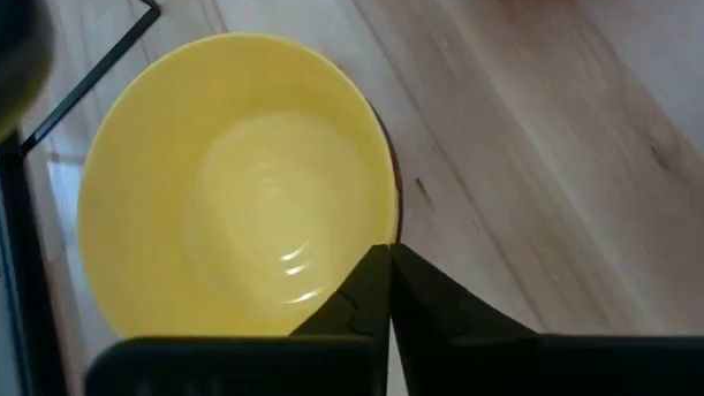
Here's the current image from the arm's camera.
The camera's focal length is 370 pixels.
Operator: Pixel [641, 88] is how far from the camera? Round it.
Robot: 14 centimeters
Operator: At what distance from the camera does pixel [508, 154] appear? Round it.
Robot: 16 centimeters
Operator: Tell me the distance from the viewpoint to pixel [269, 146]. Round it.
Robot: 17 centimeters
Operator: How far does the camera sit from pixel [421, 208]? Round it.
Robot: 17 centimeters
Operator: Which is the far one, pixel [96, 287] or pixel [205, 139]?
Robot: Pixel [205, 139]
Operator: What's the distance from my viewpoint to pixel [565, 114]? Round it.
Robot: 15 centimeters
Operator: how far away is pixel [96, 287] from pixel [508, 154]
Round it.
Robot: 17 centimeters
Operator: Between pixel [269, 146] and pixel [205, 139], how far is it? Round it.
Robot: 3 centimeters
